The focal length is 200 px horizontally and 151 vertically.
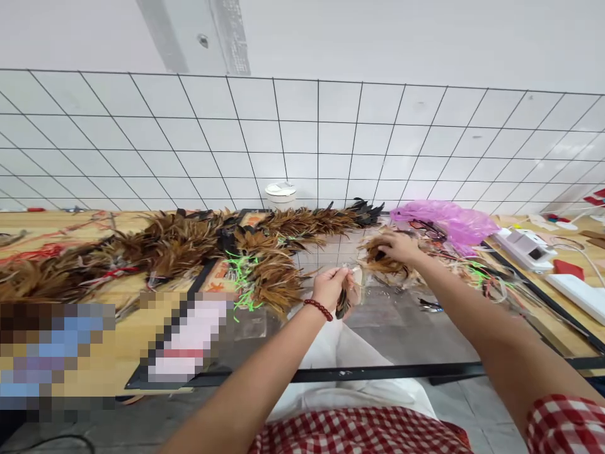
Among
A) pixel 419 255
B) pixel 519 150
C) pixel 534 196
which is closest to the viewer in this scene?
pixel 419 255

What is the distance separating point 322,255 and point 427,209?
59.9 cm

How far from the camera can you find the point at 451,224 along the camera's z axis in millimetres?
531

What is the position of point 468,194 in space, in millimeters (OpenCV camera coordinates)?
(610, -158, 657)

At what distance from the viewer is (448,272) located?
1.034 ft

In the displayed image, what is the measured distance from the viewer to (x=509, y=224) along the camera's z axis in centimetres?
67.3

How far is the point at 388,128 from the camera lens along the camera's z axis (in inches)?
20.03

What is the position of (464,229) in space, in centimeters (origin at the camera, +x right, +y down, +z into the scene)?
(45.7, 1.1, 50.1)

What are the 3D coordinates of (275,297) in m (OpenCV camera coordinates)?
(-0.047, 0.170, 0.371)

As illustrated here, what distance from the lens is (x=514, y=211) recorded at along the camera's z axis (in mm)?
701

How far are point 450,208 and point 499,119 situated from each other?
32.4 centimetres

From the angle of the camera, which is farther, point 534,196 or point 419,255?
point 534,196

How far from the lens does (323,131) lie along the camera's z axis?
1.746 feet

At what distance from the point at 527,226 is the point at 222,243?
1.067m

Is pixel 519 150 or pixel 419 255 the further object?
pixel 519 150

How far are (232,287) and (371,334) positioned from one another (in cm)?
123.1

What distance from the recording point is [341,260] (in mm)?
1054

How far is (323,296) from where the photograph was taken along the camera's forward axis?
367mm

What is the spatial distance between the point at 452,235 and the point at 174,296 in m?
0.717

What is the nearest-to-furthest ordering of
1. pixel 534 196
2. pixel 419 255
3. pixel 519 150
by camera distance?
pixel 419 255
pixel 519 150
pixel 534 196

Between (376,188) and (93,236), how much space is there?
0.900 metres

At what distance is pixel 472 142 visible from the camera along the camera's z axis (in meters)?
0.506
